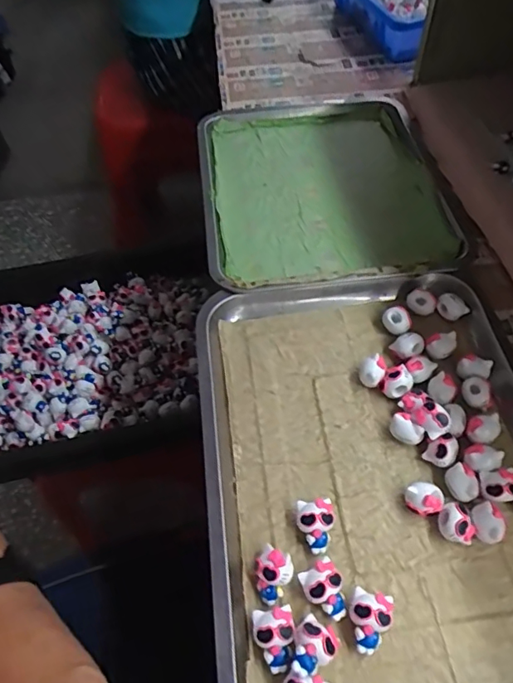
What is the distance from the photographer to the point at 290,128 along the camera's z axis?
650 mm

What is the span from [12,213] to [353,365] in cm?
152.5

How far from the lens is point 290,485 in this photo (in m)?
0.378

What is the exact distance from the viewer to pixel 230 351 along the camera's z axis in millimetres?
453

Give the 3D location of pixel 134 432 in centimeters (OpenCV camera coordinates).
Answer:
(-14.2, 10.5, 58.6)

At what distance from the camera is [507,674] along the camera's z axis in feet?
1.004

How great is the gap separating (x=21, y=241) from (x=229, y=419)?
1.433 m

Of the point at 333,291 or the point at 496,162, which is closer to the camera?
the point at 333,291

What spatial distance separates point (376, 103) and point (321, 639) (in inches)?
23.90

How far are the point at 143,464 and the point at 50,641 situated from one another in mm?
430

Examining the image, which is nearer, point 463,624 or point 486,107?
point 463,624

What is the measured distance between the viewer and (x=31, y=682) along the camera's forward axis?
259mm

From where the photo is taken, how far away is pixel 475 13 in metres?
0.629

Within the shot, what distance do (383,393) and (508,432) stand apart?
97 mm

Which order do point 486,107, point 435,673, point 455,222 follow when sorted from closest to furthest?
point 435,673 → point 455,222 → point 486,107

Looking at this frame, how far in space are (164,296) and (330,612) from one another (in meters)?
0.514

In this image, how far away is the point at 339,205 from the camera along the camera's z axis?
558 mm

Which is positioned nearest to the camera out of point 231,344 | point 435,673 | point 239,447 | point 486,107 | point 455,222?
point 435,673

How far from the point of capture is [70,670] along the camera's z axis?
0.857 feet

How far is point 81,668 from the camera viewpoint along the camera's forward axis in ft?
0.857

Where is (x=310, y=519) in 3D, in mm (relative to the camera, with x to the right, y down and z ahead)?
(37, 122, 345)

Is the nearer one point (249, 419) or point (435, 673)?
point (435, 673)

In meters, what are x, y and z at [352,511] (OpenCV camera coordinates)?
(0.069, 0.123, 0.366)
